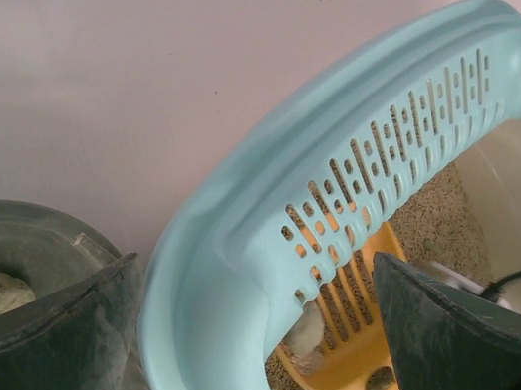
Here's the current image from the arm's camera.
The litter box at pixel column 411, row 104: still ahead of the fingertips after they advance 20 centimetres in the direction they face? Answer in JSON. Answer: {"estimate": false}
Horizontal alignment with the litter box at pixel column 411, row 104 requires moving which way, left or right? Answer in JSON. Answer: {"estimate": "right"}
